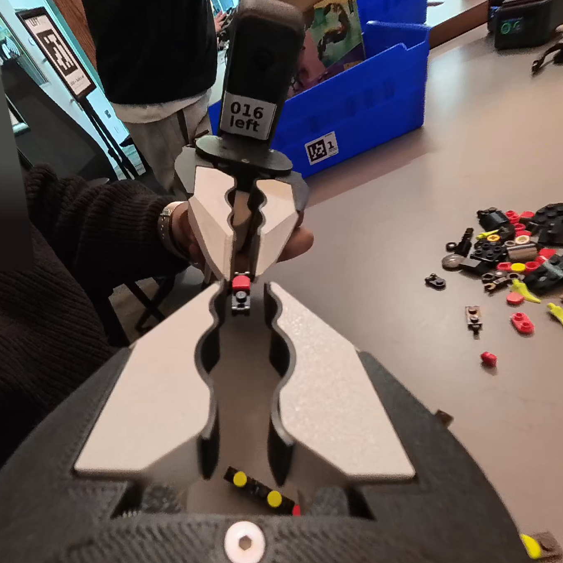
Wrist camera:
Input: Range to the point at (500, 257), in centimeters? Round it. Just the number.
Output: 27
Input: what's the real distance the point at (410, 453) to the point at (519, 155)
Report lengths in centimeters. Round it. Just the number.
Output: 39
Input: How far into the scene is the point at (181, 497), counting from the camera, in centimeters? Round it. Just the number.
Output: 18
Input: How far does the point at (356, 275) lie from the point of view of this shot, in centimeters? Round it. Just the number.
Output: 31
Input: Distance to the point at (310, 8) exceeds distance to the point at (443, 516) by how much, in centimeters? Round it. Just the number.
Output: 44
